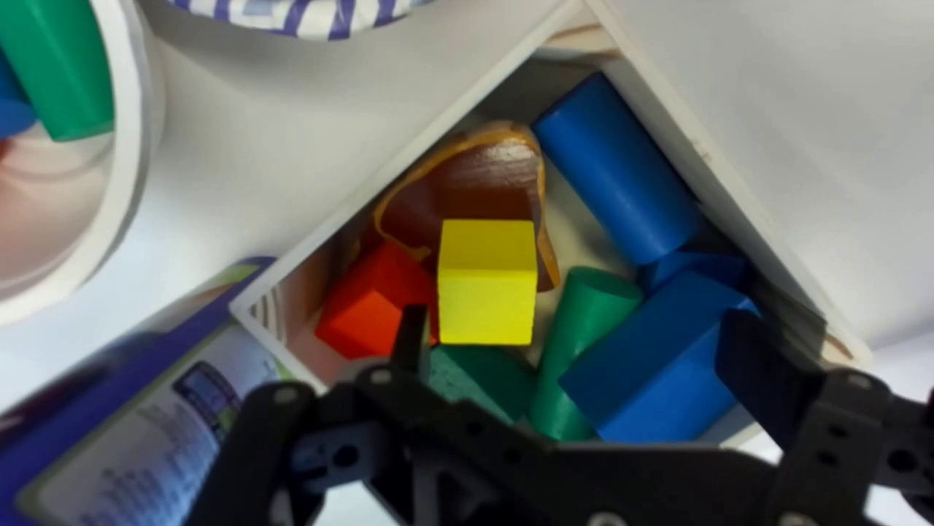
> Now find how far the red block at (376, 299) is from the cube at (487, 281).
37 mm
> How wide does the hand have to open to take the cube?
30 mm
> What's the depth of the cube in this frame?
161 mm
